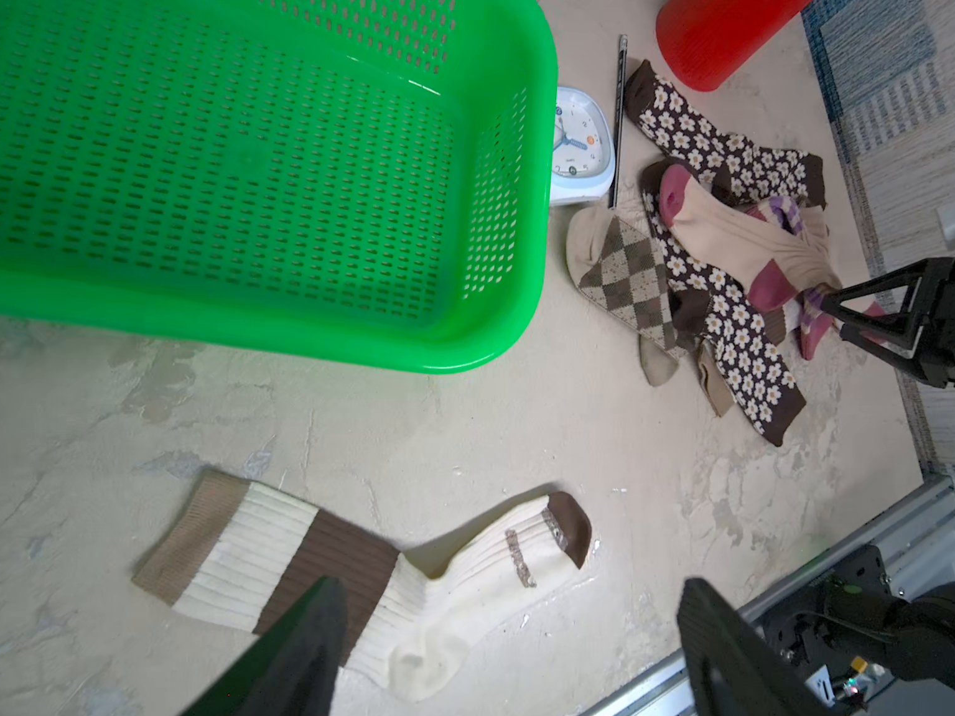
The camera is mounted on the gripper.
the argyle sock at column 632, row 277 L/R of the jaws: right
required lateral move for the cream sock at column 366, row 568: left
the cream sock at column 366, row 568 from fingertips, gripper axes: left 4 inches, down 6 inches and forward 5 inches
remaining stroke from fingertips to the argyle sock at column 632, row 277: 12 inches
